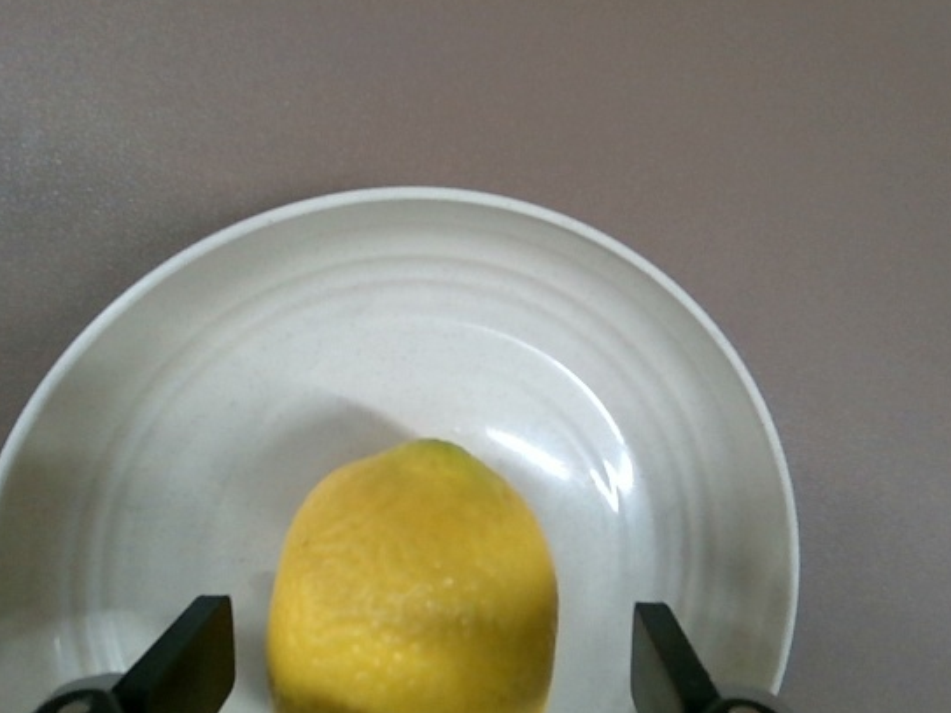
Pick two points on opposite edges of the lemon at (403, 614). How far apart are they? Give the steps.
Real span ~ 5.8 cm
Endpoints: (268, 614), (557, 614)
Apparent span = 557 - 268 = 289 px
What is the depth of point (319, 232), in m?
0.15
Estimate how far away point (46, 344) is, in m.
0.16
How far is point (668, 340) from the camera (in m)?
0.18
